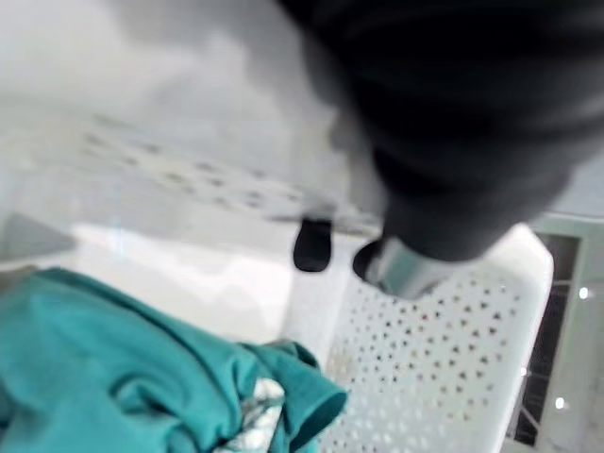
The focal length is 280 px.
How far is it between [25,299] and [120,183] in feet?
0.224

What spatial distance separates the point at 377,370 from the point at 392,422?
0.039 metres

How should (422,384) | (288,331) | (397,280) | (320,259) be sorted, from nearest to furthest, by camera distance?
1. (397,280)
2. (320,259)
3. (422,384)
4. (288,331)

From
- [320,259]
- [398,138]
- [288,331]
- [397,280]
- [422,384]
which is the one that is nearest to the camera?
[398,138]

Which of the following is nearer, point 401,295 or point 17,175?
point 401,295

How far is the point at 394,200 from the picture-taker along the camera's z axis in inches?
2.41

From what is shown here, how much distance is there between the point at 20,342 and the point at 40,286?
2.0cm

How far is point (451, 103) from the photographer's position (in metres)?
0.042

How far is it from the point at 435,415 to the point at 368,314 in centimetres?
8.9

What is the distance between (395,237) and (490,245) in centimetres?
2.0

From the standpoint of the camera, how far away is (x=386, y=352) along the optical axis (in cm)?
24.5

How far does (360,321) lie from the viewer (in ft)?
0.874

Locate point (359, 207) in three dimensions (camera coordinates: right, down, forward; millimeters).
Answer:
(12, -7, 70)

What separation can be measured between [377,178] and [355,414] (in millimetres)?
254

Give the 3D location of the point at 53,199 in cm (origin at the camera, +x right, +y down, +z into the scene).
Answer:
(-11.7, -1.6, 12.9)

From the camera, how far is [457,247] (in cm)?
6.1

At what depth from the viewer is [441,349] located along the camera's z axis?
0.214 meters

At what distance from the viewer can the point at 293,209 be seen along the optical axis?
97 mm

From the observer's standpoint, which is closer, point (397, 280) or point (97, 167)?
point (397, 280)

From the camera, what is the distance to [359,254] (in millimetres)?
109

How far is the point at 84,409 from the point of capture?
0.097 metres

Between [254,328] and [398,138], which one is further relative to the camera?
[254,328]

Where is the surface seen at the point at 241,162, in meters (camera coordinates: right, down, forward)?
(-0.015, -0.015, 0.060)
